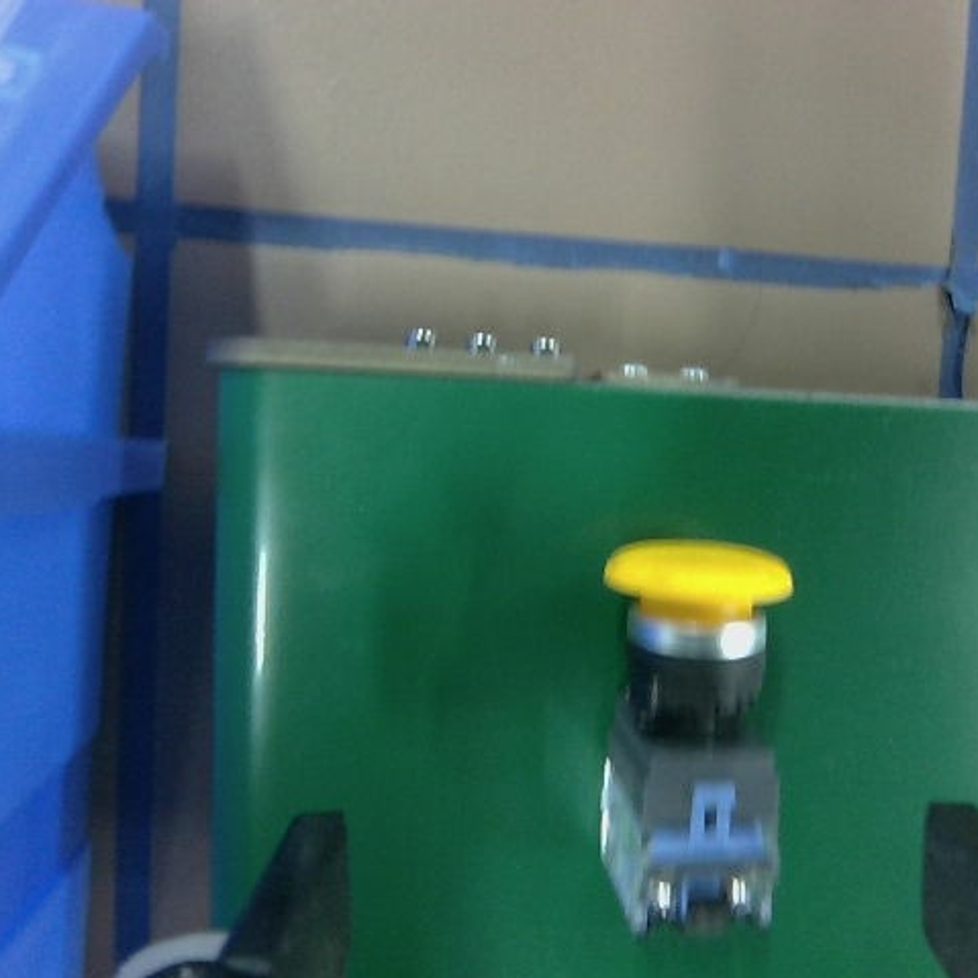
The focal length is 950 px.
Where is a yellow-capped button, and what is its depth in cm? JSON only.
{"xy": [709, 582], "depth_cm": 20.7}
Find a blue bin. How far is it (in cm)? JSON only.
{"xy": [15, 460], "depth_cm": 17.0}
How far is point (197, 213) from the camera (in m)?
0.27
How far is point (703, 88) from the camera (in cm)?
28.6
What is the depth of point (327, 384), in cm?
20.5
